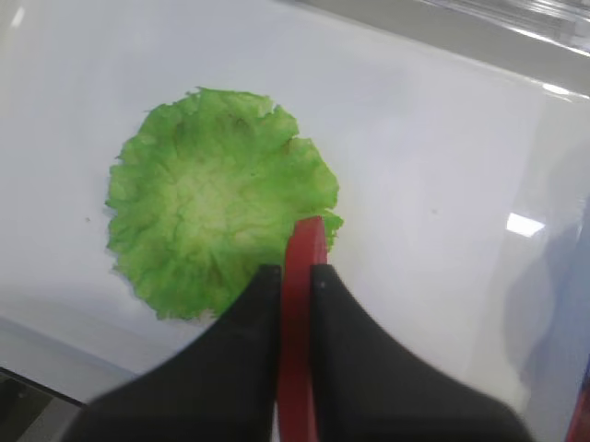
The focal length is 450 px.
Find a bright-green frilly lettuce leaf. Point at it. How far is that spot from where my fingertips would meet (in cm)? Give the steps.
Where the fingertips would meet: pixel (296, 299), depth ≈ 12.2 cm
Bright-green frilly lettuce leaf: pixel (216, 179), depth ≈ 22.9 cm
Forward = object depth - fingertip depth = 22.9 - 12.2 = 10.7 cm
Right of the fingertips ≈ -4.1 cm
Down from the fingertips ≈ -4.0 cm
Distance = √(forward² + right² + down²) = √(10.7² + (-4.1)² + (-4.0)²) = 12.1 cm
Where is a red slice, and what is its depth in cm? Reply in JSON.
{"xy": [306, 249], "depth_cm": 13.7}
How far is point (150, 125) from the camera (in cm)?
23.2
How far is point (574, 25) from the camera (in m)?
0.231
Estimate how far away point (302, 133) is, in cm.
25.1
